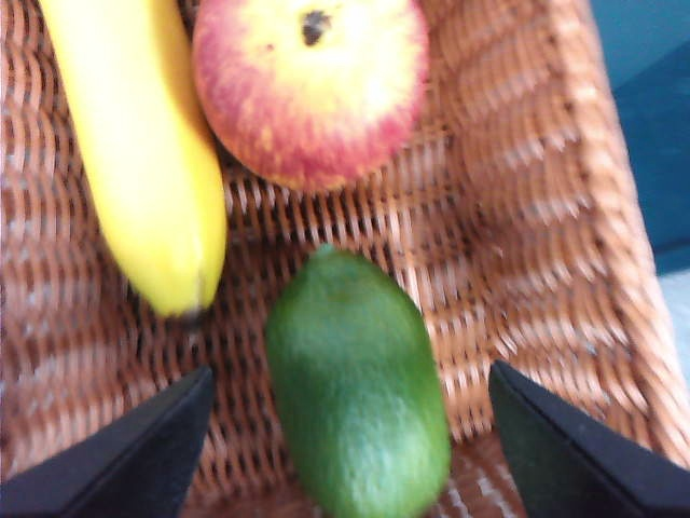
Prompt: Is the banana found on the right side of the jaws from the camera's view? Return a boolean.
Response: False

Prompt: If the end effector travels 3.9 inches straight along where it's pointed, does it stop short of the banana? Return a boolean.
Response: False

Prompt: How far is the avocado beyond where the jaws currently end, along the gripper axis in inches?
Response: 0.3 inches.

